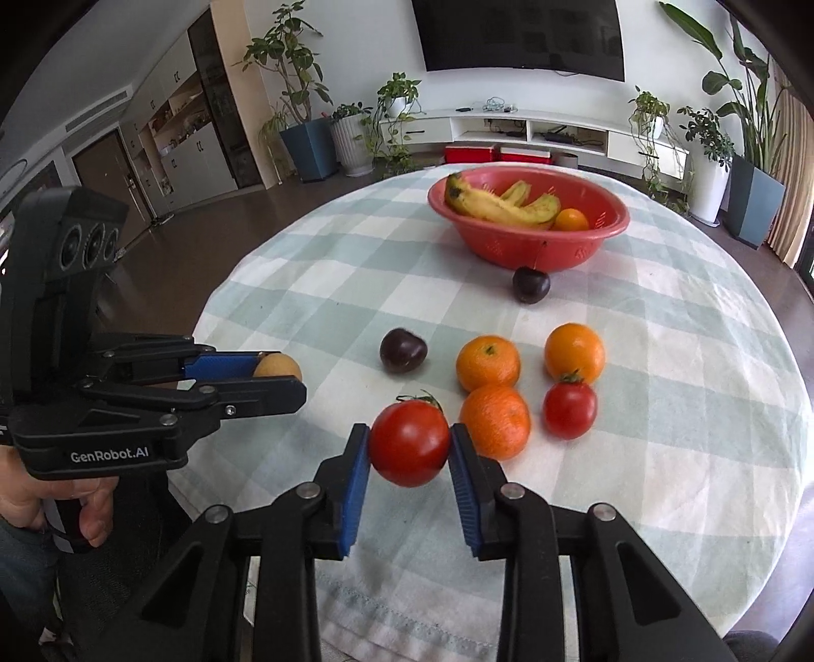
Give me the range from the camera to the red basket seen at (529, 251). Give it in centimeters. Roughly 21.8 cm
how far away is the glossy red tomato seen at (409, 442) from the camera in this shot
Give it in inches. Roughly 3.9 in
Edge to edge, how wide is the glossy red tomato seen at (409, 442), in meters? Roughly 0.029 m
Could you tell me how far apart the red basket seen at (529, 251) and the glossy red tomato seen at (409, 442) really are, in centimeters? Roughly 18.4 cm
